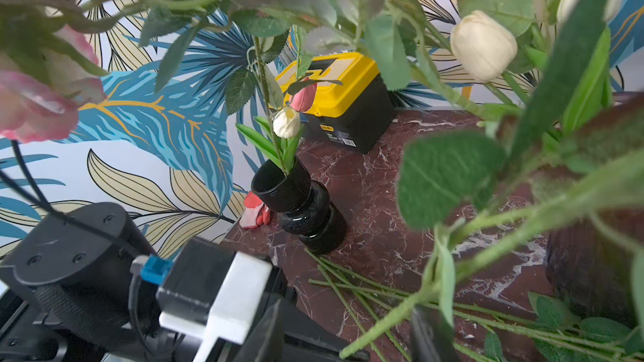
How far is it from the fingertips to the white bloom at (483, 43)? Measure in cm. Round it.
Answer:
around 18 centimetres
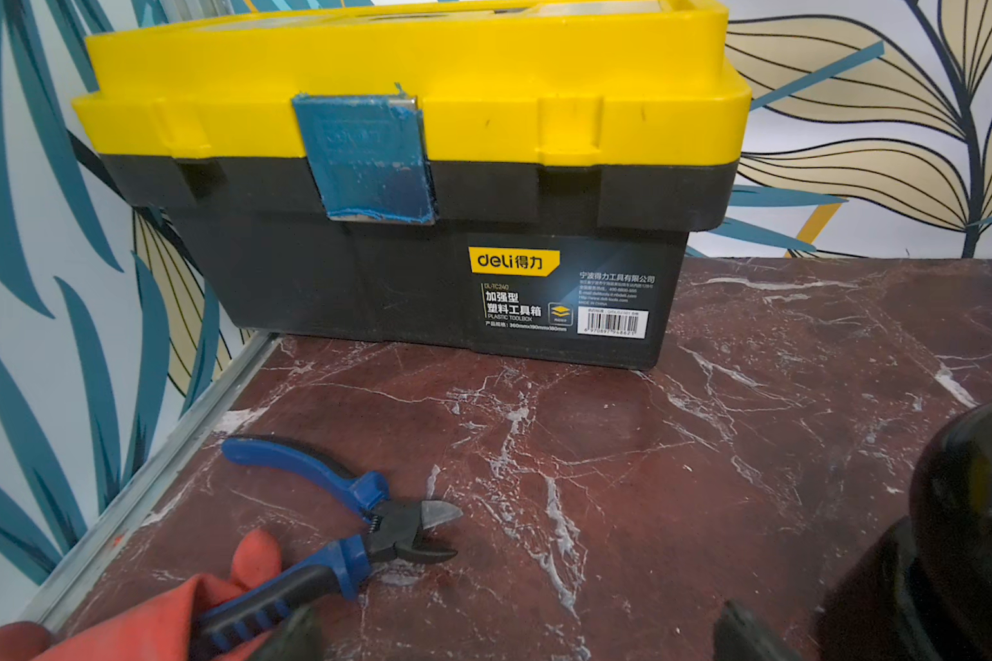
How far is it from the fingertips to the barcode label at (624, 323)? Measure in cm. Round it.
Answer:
around 20 centimetres
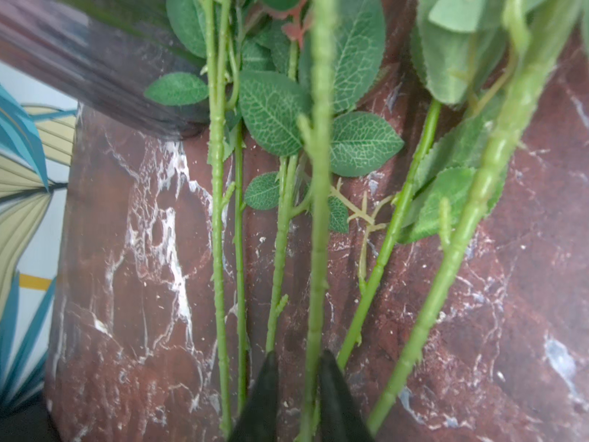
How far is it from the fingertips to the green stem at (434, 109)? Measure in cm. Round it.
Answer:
around 12 centimetres
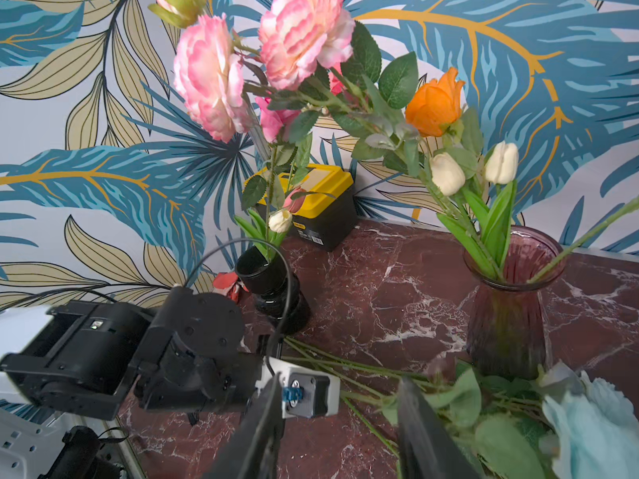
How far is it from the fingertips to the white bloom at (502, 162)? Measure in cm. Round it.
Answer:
around 29 centimetres
